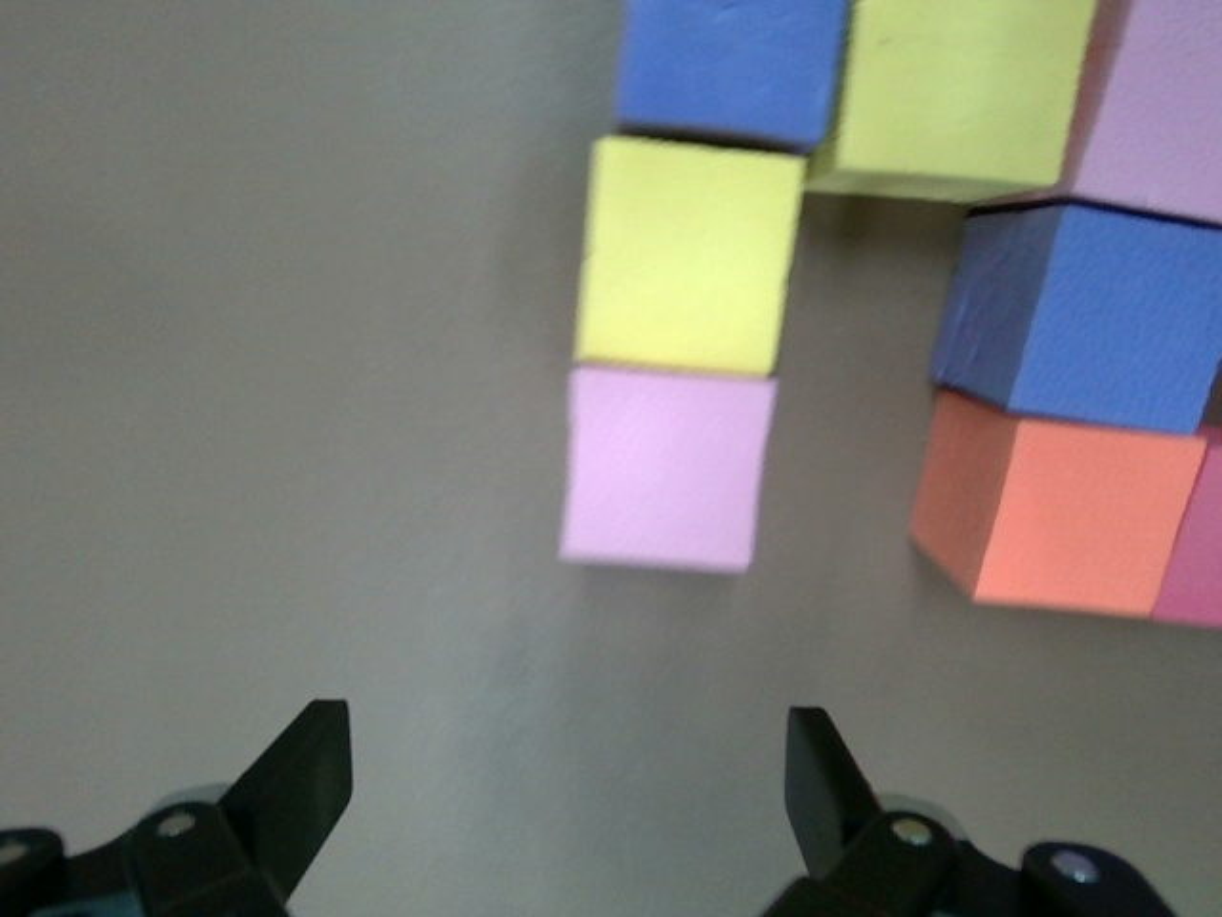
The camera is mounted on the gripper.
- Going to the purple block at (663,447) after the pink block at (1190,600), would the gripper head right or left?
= left
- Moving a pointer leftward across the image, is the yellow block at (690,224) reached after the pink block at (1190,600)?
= yes
